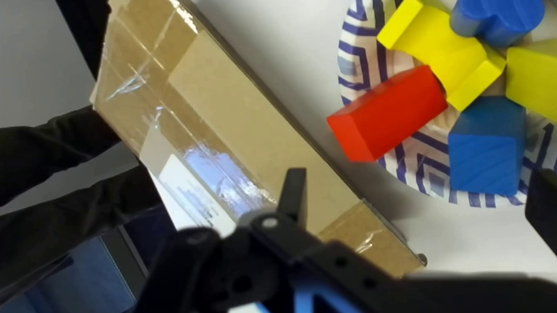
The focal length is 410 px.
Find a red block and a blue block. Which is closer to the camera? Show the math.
Red block: pixel (373, 123), depth ≈ 21.0 cm
Blue block: pixel (487, 135), depth ≈ 18.0 cm
Compare the depths: 18.0 < 21.0
Answer: blue block
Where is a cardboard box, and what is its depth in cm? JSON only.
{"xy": [187, 106], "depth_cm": 26.6}
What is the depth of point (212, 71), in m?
0.249
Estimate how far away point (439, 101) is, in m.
0.226
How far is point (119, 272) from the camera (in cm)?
214.9
